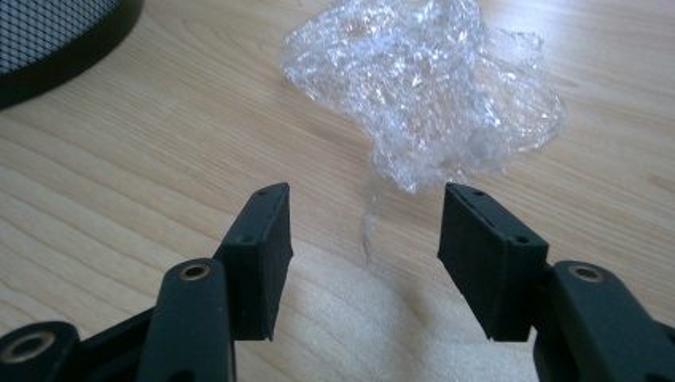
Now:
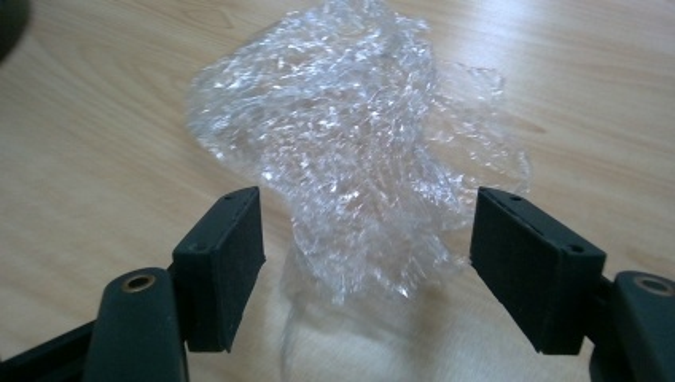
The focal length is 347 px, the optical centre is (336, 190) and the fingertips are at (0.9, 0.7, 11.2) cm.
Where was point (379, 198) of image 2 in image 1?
[437, 122]
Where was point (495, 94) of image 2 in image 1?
[534, 53]
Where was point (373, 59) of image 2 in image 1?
[431, 19]
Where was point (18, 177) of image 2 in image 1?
[153, 113]
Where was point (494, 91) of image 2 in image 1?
[532, 50]
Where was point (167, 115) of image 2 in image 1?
[259, 71]
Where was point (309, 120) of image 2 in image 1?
[381, 66]
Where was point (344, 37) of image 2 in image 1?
[406, 4]
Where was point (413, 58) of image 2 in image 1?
[464, 17]
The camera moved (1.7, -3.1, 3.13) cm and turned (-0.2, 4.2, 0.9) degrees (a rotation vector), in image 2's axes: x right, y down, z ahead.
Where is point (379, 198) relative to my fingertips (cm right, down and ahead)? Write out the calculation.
In image 1: (437, 122)
Lens distortion: small
Corrected for the turn = (437, 122) rotated by (0.2, -4.2, -0.9) degrees = (409, 121)
Disparity in y = 121 - 198 = -77 px
Pixels from centre = 121 - 190 = -69 px
Depth = (focal length * move down - pixels from centre * move ahead) / disparity = (347 * (-3.1) - (-69) * 3.13) / (-77) = (-1075.7 - (-215.97)) / (-77) = -859.73 / (-77) = 11.2 cm
Right of the camera = (x - centre x) * depth / focal length = (379 - 336) * 11.2 / 347 = 1.4 cm
Down from the camera = (y - centre y) * depth / focal length = (198 - 190) * 11.2 / 347 = 0.3 cm
From the fingertips = (right, down, depth) - fingertips = (1.4, 0.3, 11.2) - (0.9, 0.7, 11.2) = (0.5, -0.4, 0.0) cm
Between the fingers? yes
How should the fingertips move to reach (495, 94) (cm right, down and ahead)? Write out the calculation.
In image 1: (534, 53)
Lens distortion: small
Corrected for the turn = (534, 53) rotated by (0.2, -4.2, -0.9) degrees = (500, 54)
Disparity in y = 54 - 94 = -40 px
Pixels from centre = 54 - 190 = -136 px
Depth = (focal length * move down - pixels from centre * move ahead) / disparity = (347 * (-3.1) - (-136) * 3.13) / (-40) = (-1075.7 - (-425.68)) / (-40) = -650.02 / (-40) = 16.3 cm
Right of the camera = (x - centre x) * depth / focal length = (495 - 336) * 16.3 / 347 = 7.5 cm
Down from the camera = (y - centre y) * depth / focal length = (94 - 190) * 16.3 / 347 = -4.5 cm
From the fingertips = (right, down, depth) - fingertips = (7.5, -4.5, 16.3) - (0.9, 0.7, 11.2) = (6.6, -5.2, 5.1) cm
Between the fingers? no
